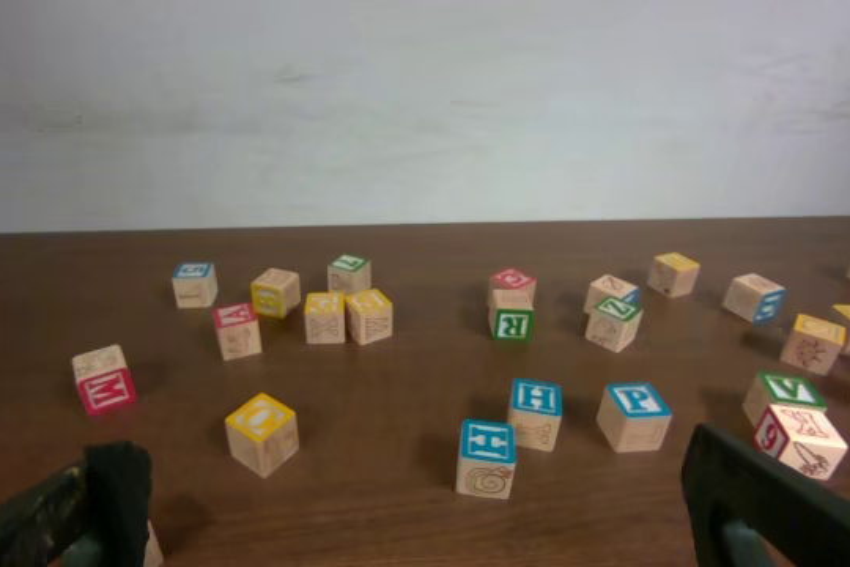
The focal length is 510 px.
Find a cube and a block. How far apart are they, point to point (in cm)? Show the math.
Cube: at (636, 416), depth ~ 30.9 cm
Block: at (262, 426), depth ~ 29.6 cm
Offset across the image ~ 22.4 cm
Depth offset = 30.9 - 29.6 = 1.3 cm
Straight-line distance = sqrt(offset across the image**2 + depth offset**2) = sqrt(22.4**2 + 1.3**2) = 22.4 cm
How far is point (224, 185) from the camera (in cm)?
58.8
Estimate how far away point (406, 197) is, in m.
0.617
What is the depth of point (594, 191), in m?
0.637
